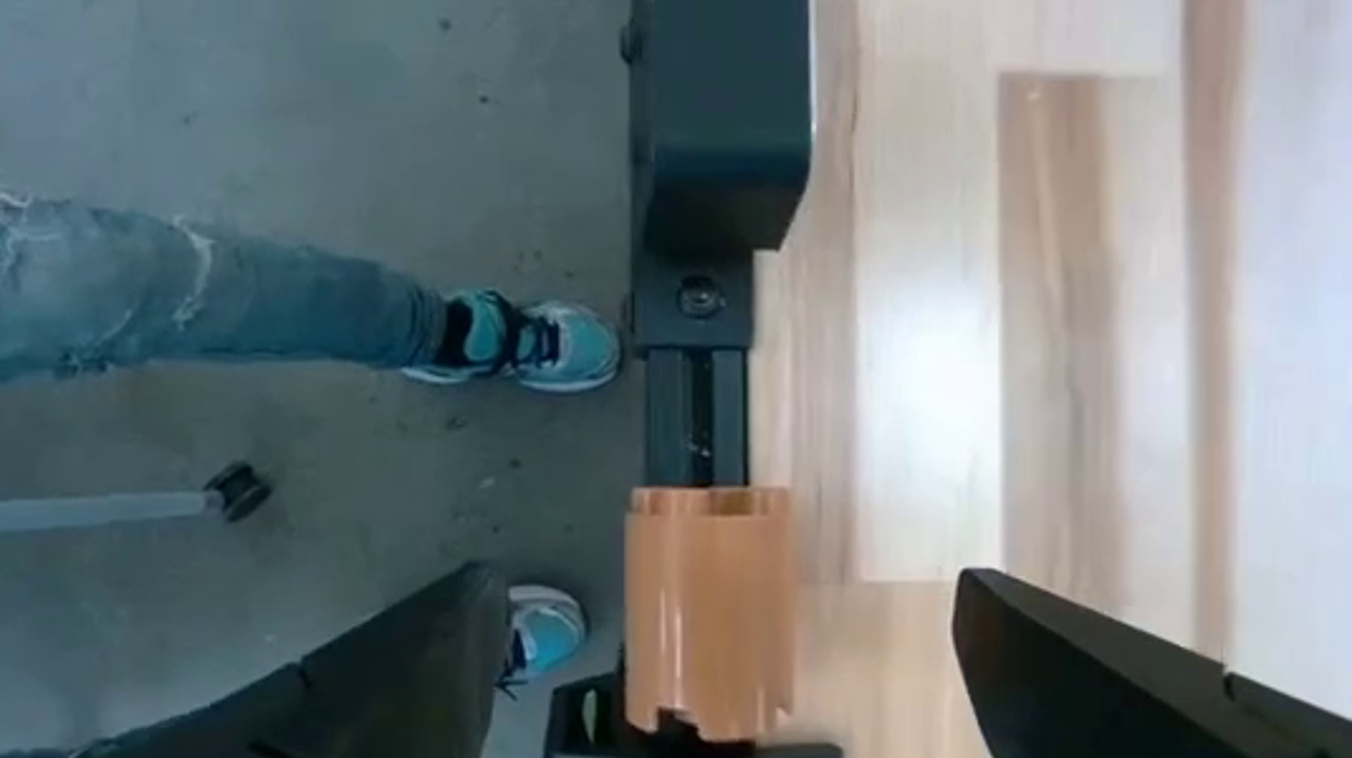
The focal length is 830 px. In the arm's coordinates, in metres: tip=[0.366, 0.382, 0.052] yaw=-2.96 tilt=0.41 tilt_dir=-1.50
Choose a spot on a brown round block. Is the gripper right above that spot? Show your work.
Brown round block: pixel (708, 534)
Going straight down, the gripper lands at: (706, 572)
Offset right in the image ~ 0.000 m
Offset up in the image ~ 0.007 m
Image right, in the arm's axes = (cos(yaw), sin(yaw)) = (cos(-2.96), sin(-2.96)) = (-0.984, -0.181)
Image up, in the arm's axes = (-sin(yaw), cos(yaw)) = (0.181, -0.984)
Move = offset right * image right + offset up * image up = 0.000 * (-0.984, -0.181) + 0.007 * (0.181, -0.984) = (0.001, -0.007) m
Goal = tip + move = (0.366, 0.382) + (0.001, -0.007) = (0.367, 0.375) m
Length of the move = sqrt(0.001**2 + (-0.007)**2) = 0.007 m
Lined up (within 0.02 m)? 0.007 < 0.02, so yes
